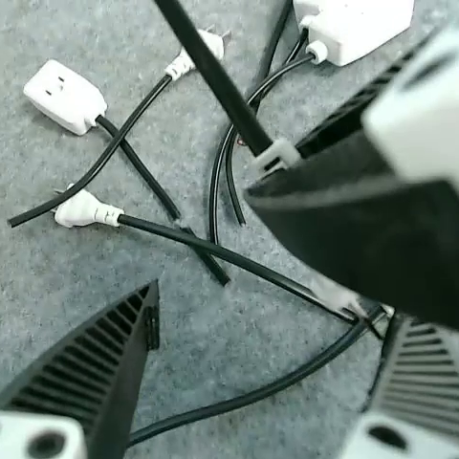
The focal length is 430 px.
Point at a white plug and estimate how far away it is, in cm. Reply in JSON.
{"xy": [63, 95], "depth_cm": 26.5}
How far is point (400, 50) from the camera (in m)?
0.232
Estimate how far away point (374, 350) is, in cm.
18.1
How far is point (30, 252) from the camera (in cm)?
24.8
